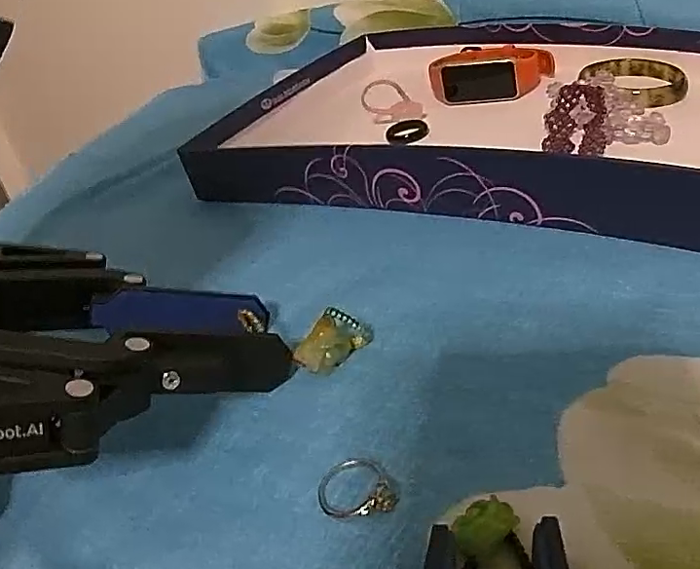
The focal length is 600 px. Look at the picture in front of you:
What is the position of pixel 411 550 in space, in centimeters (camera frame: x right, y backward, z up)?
(1.3, -12.6, -6.0)

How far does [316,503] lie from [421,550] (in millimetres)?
32

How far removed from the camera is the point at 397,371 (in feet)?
0.573

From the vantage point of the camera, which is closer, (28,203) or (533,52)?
(533,52)

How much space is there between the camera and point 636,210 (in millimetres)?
183

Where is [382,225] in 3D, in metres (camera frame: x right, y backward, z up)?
(0.013, -0.245, 0.024)

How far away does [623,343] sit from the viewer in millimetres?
155

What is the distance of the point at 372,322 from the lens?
19.6cm

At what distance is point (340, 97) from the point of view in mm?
390

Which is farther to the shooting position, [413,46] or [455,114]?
[413,46]

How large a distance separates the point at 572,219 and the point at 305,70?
0.245 metres

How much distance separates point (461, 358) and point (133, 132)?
454 mm

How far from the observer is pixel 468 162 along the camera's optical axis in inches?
8.38

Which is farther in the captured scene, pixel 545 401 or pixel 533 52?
pixel 533 52

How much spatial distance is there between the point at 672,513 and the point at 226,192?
263 millimetres

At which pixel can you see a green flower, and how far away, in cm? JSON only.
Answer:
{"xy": [491, 553], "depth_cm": 11.7}

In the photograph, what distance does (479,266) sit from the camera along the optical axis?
0.204 meters

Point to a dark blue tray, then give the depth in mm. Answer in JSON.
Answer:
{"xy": [486, 200], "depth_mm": 219}

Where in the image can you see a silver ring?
(353, 490)

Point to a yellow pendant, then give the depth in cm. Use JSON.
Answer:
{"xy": [335, 340], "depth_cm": 18.0}

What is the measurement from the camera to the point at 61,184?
47.1 cm
